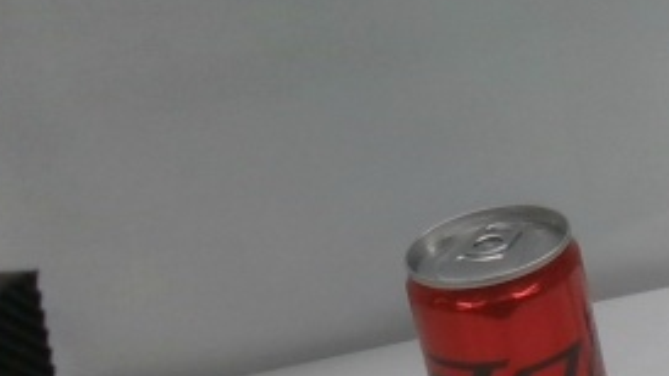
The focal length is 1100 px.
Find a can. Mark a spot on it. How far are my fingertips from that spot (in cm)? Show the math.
Where the fingertips would meet: pixel (523, 352), depth ~ 11.9 cm
Can: pixel (511, 340), depth ~ 30.3 cm
Ahead = object depth - fingertip depth = 30.3 - 11.9 = 18.4 cm
Right of the fingertips ~ 0.8 cm
Down from the fingertips ~ 4.6 cm
Total distance = sqrt(ahead**2 + right**2 + down**2) = sqrt(18.4**2 + 0.8**2 + 4.6**2) = 19.0 cm
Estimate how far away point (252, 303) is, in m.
0.611
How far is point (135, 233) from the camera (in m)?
0.595
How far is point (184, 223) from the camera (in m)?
0.596
